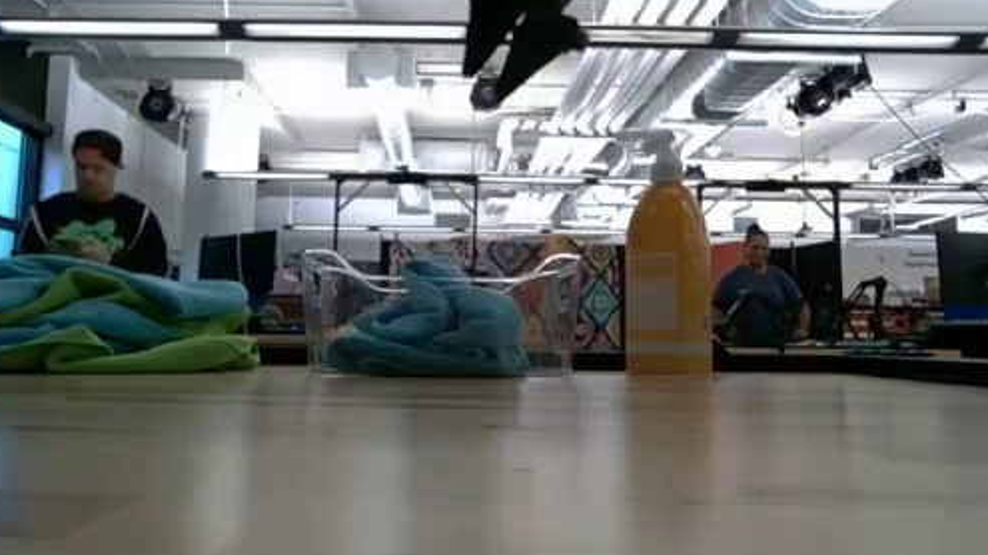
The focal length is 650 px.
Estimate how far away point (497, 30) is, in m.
0.53
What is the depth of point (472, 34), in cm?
54.9
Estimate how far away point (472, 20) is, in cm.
54.6
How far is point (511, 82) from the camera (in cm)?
60.3
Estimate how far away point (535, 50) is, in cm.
59.9
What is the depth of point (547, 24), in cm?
59.9
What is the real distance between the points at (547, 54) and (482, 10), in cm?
8.2
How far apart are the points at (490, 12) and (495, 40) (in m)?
0.02
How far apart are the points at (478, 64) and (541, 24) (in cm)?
9.6
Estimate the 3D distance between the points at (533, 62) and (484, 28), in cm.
7.4
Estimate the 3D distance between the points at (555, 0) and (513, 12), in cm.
6.9
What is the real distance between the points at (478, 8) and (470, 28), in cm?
1.7
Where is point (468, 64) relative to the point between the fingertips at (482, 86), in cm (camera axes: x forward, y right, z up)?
-3.0, -1.3, 1.0
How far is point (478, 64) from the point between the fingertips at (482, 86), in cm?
3.8
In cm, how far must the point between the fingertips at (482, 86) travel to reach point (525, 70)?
4.7
